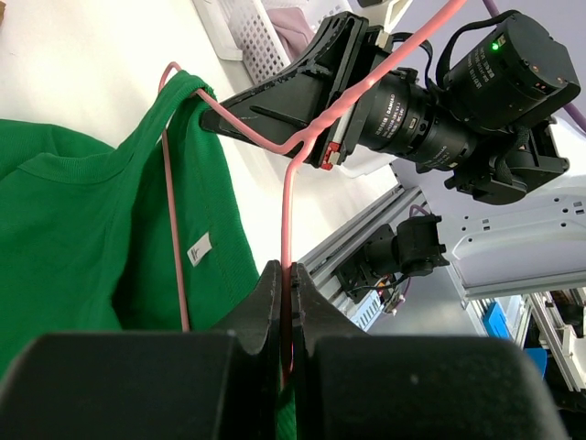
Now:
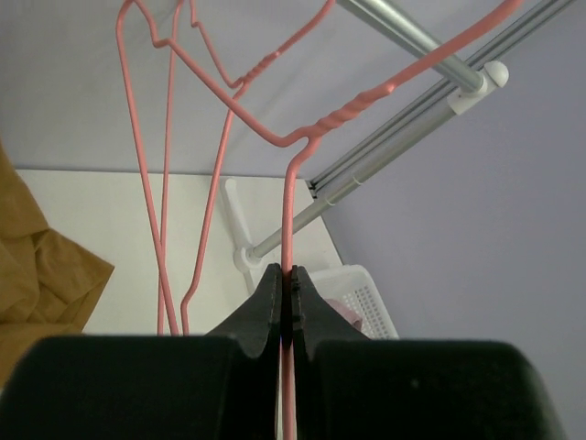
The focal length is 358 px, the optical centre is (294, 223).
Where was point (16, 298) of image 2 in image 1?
out of view
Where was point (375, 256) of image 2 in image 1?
out of view
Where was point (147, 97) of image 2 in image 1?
out of view
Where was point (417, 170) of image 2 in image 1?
out of view
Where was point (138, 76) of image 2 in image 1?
out of view
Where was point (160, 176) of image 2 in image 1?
out of view
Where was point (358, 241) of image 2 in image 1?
out of view
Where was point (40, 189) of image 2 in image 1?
out of view
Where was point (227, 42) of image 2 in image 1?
out of view
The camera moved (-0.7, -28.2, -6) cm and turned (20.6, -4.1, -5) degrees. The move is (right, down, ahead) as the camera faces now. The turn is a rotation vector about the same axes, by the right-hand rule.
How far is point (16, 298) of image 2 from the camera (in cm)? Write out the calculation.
In image 1: out of view, so can't triangulate
Depth by eye ~ 41.6 cm
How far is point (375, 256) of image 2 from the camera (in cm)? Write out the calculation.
In image 1: out of view, so can't triangulate
Depth by eye ~ 96.1 cm
